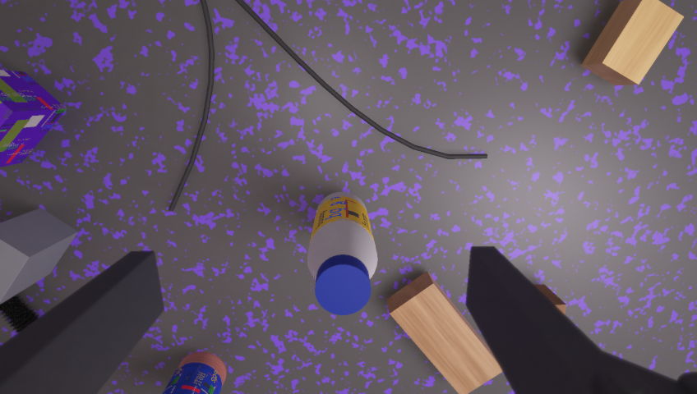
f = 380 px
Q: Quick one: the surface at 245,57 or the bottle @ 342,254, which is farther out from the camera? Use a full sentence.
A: Measured from the camera, the farther of the bottle @ 342,254 and the surface at 245,57 is the surface at 245,57.
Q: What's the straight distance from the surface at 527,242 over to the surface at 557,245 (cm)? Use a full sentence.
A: distance from the surface at 527,242 to the surface at 557,245 is roughly 2.8 centimeters
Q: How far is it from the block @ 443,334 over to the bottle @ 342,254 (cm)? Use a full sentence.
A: Between the block @ 443,334 and the bottle @ 342,254, the distance is 16.9 centimeters.
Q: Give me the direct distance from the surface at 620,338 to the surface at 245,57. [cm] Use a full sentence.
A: The segment joining the surface at 620,338 and the surface at 245,57 has a length of 42.3 centimeters.
